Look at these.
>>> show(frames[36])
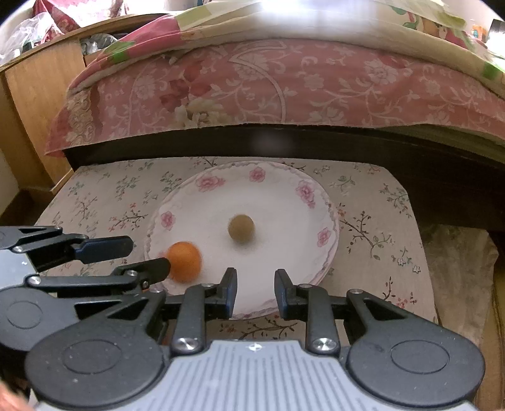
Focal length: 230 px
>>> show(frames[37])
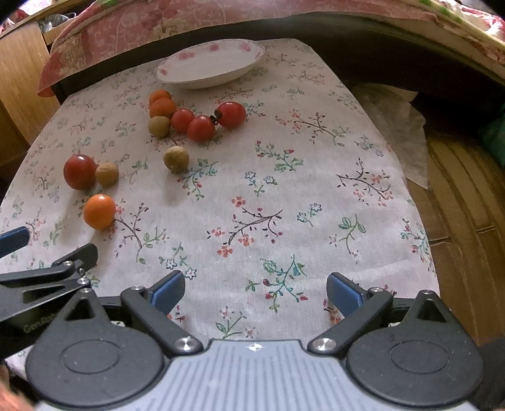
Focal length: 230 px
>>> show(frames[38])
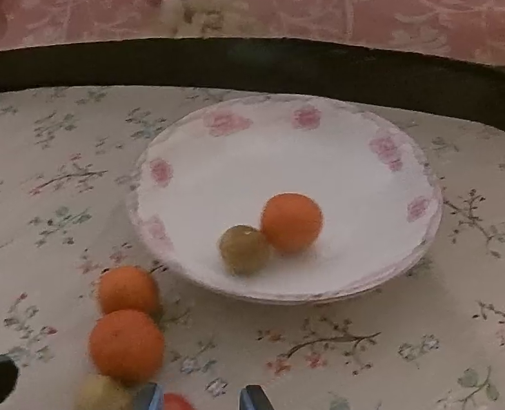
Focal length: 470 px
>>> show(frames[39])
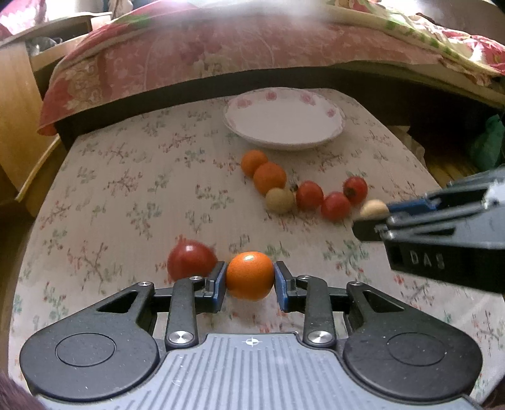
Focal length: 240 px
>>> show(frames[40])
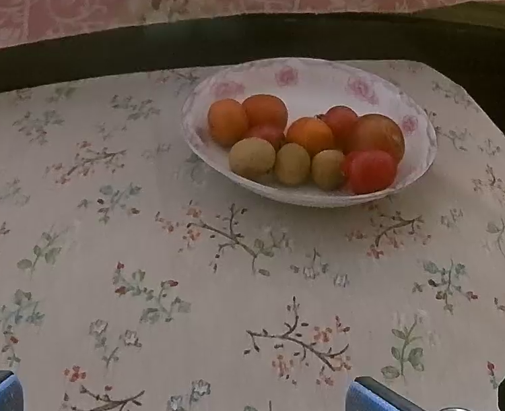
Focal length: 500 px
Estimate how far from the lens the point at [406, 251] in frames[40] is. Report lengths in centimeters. 30.7
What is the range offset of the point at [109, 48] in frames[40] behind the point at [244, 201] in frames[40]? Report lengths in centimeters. 10.5
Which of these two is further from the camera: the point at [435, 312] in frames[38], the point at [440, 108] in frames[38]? point at [440, 108] in frames[38]
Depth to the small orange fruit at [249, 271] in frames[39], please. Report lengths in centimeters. 13.5
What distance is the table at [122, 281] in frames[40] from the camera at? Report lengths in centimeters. 27.9
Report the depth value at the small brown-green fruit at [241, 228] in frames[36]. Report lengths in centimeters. 22.0
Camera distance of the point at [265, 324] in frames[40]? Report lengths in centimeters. 26.3
